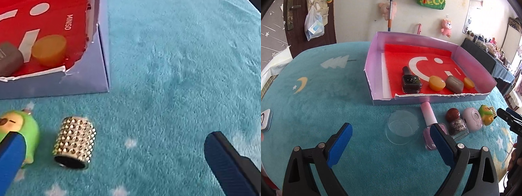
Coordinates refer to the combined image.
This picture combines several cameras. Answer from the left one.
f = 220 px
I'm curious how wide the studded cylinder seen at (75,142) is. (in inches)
1.0in

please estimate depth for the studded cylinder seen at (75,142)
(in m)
0.129m

